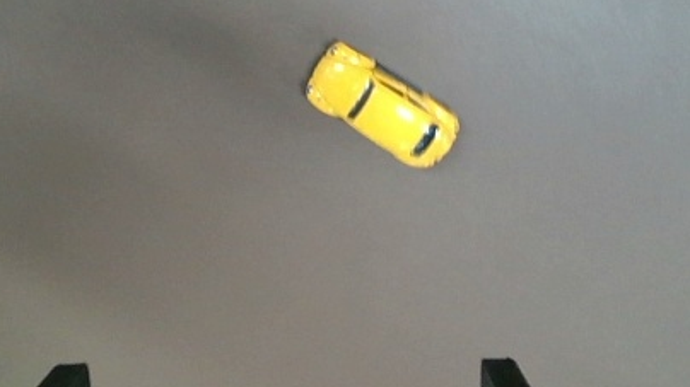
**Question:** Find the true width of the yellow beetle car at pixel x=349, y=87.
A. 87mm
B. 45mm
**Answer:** B. 45mm

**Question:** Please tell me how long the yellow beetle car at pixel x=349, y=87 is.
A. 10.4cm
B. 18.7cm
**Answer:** A. 10.4cm

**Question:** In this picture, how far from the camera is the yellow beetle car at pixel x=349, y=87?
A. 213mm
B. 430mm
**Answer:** B. 430mm

